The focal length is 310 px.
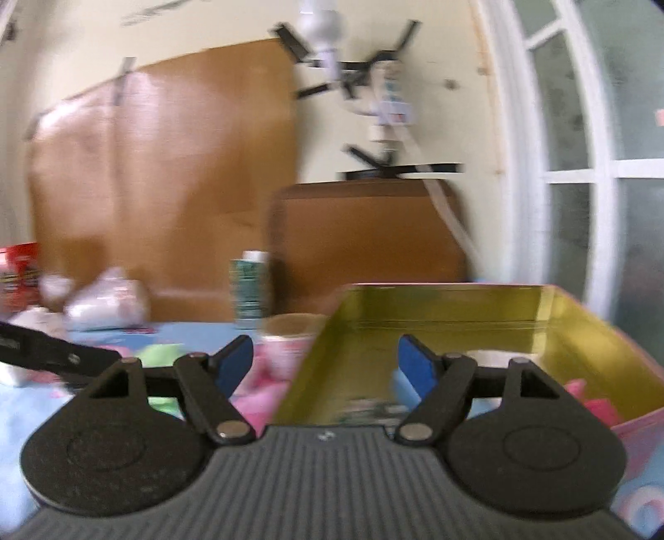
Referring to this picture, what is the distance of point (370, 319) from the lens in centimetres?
44.3

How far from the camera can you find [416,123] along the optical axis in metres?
0.527

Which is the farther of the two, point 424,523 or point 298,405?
point 298,405

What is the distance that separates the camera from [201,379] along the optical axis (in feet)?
0.247

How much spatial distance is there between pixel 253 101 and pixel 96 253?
49.3 cm

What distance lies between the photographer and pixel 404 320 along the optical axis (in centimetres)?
43.2

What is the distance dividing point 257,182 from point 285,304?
0.752ft

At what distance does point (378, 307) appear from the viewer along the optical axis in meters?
0.436

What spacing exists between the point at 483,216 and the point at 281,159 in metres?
0.407

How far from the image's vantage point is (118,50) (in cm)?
48.2

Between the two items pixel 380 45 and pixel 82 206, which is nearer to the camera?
pixel 380 45

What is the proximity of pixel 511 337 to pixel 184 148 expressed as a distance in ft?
2.110

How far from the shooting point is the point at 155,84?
19.50 inches

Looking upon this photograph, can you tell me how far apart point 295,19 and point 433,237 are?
524 millimetres

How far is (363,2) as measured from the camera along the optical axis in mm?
471

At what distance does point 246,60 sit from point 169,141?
220mm

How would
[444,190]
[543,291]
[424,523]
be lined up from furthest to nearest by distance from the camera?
1. [444,190]
2. [543,291]
3. [424,523]

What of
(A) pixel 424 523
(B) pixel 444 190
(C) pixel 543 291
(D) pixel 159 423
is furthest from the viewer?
(B) pixel 444 190

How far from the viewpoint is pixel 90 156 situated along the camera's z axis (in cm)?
52.9

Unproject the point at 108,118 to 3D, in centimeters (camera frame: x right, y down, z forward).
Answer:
(-48.7, -33.5, 51.0)

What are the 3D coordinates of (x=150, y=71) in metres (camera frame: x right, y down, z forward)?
(-0.373, -0.421, 0.489)

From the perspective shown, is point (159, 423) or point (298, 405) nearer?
point (159, 423)

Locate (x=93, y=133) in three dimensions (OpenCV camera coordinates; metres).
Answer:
(-0.535, -0.310, 0.517)
